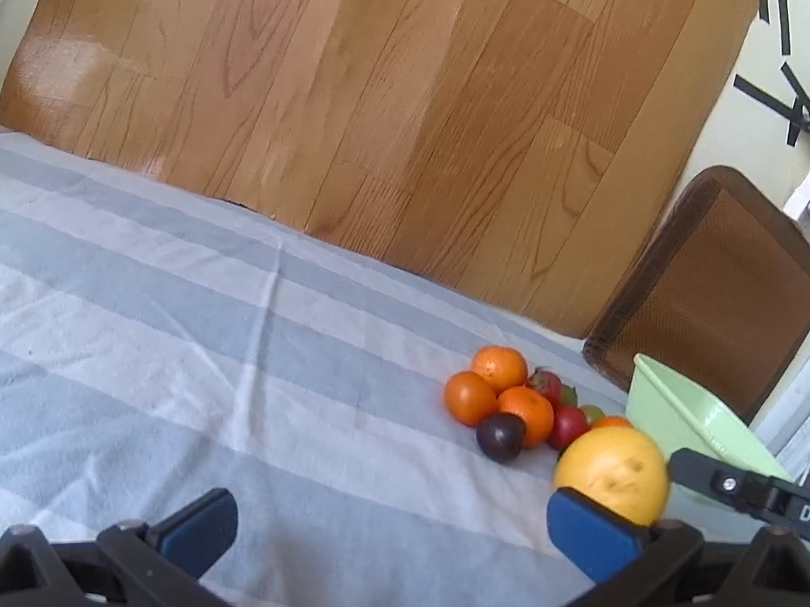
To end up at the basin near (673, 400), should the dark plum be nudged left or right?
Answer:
Right.
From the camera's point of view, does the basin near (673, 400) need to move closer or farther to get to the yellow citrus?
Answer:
Closer.
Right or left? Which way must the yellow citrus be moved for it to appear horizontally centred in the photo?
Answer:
Left.
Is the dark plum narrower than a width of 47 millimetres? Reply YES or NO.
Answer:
YES.
